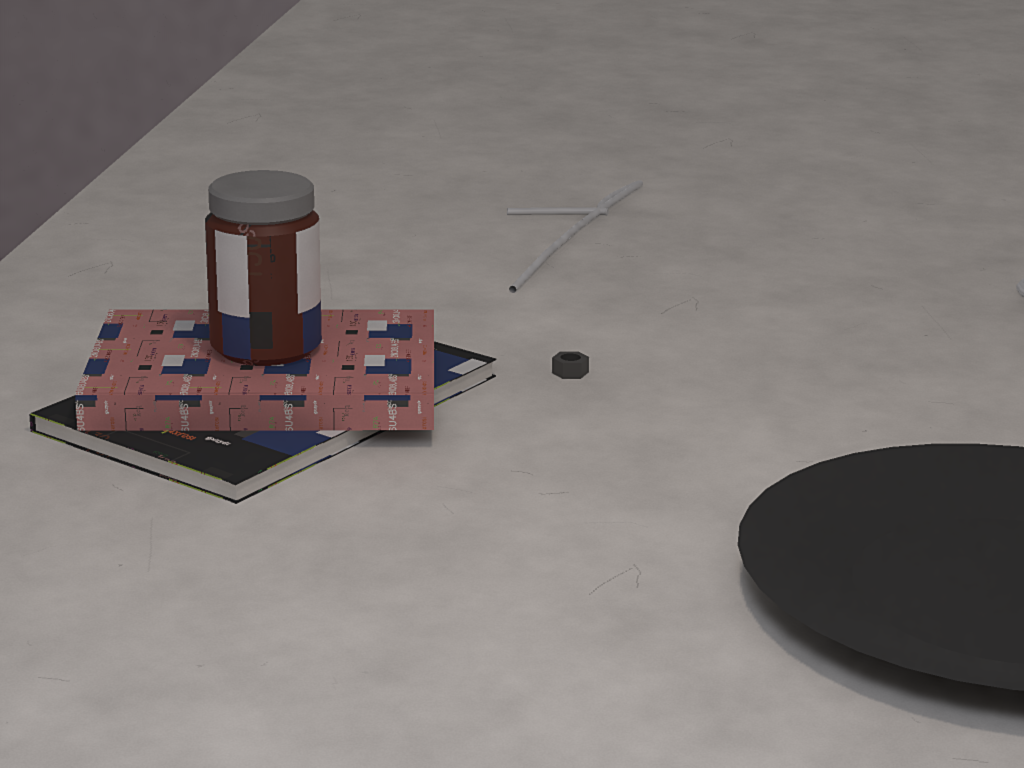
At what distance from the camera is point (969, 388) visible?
50.84 inches

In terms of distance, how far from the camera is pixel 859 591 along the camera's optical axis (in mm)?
1039

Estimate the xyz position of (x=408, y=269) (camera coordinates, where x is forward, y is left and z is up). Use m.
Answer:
(1.478, 0.070, 0.077)

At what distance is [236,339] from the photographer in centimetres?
121.0

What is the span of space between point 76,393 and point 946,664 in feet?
1.62

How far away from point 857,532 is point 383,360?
293 millimetres

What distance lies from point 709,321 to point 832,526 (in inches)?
12.67

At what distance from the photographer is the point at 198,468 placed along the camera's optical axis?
1.14 meters

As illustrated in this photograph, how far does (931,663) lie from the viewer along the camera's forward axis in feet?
3.12

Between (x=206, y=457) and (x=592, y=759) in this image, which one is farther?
(x=206, y=457)

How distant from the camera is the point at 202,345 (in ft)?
4.09

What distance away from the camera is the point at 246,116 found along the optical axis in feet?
6.04

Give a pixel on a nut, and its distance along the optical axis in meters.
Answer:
[570,365], 1.293 meters

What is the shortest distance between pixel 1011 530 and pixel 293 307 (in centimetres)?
40.3

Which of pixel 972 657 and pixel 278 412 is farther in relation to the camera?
pixel 278 412

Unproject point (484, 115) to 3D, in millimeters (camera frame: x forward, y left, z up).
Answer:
(1852, 23, 227)

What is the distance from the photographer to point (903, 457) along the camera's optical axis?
1.15 m

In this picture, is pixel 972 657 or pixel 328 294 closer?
pixel 972 657
